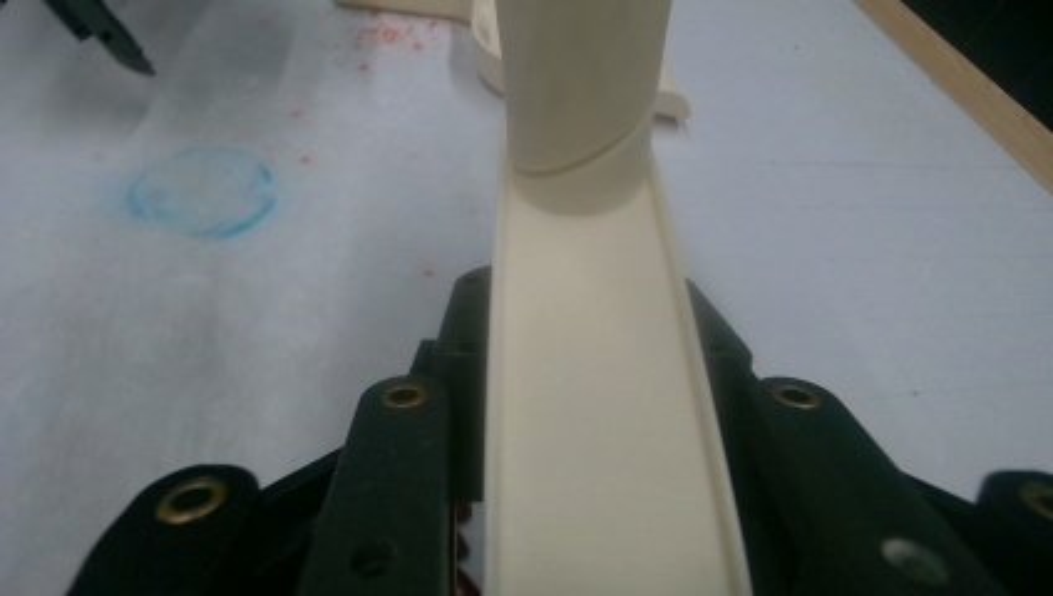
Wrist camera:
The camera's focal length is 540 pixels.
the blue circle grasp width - 4.8 centimeters
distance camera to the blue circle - 18.8 centimeters
